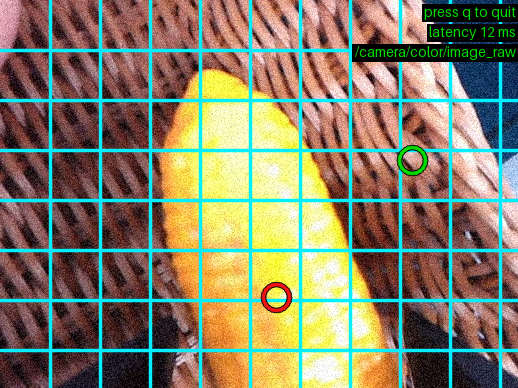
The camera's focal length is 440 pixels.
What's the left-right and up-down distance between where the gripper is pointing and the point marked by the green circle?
2.9cm to the right; 4.6cm up
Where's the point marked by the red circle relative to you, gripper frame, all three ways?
0.5cm to the left; 1.9cm up; 1.7cm back
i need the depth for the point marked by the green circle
11.0cm
